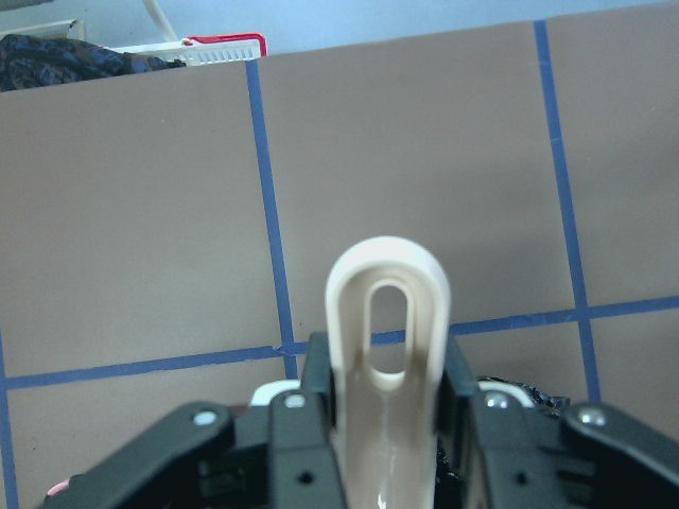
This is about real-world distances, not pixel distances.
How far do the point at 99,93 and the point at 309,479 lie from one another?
16.40 inches

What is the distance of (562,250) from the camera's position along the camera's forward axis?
0.390 m

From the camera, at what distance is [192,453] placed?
0.304ft

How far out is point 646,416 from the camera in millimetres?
376

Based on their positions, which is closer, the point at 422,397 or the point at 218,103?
the point at 422,397

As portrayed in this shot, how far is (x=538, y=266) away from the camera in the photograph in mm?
389

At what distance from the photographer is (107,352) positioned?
1.277ft

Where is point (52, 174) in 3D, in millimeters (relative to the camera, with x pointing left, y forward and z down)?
(241, 404, -65)

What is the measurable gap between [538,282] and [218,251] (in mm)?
256

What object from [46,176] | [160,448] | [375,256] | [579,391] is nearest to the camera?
[160,448]

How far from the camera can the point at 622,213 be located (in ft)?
1.282

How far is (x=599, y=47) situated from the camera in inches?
15.78

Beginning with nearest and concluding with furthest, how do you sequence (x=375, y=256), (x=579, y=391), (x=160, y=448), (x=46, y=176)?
(x=160, y=448) < (x=375, y=256) < (x=579, y=391) < (x=46, y=176)

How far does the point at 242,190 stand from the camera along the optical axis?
399 millimetres

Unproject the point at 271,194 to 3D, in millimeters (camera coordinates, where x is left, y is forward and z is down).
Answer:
(59, 398, -48)

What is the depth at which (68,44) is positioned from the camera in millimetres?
876

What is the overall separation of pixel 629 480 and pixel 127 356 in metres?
0.374

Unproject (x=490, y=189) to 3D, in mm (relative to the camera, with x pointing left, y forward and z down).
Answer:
(-118, 395, -52)

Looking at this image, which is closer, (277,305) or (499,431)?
(499,431)

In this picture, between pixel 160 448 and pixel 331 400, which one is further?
pixel 331 400

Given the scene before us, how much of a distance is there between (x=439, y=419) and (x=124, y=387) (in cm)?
32.6

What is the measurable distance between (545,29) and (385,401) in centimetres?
37.5

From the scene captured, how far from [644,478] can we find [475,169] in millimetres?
329
